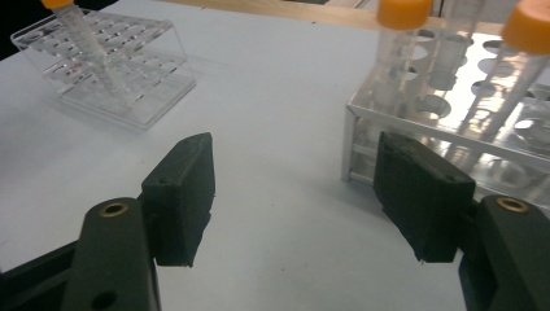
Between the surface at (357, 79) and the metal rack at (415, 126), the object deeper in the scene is the surface at (357, 79).
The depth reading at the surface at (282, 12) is 46 centimeters.
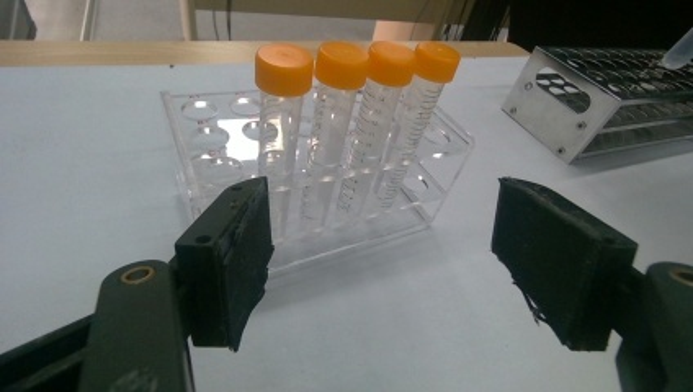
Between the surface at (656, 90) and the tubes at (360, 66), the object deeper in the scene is the surface at (656, 90).
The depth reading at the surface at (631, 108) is 32 centimeters.
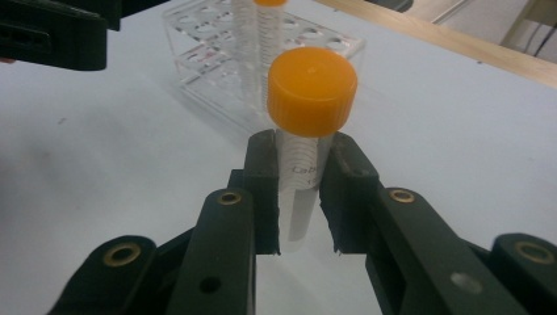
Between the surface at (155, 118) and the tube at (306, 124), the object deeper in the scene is the surface at (155, 118).
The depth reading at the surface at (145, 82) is 30 centimeters.
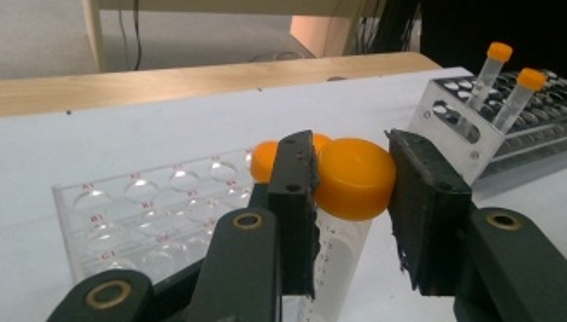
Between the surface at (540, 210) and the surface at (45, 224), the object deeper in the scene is the surface at (540, 210).
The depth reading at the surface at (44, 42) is 181 centimeters.
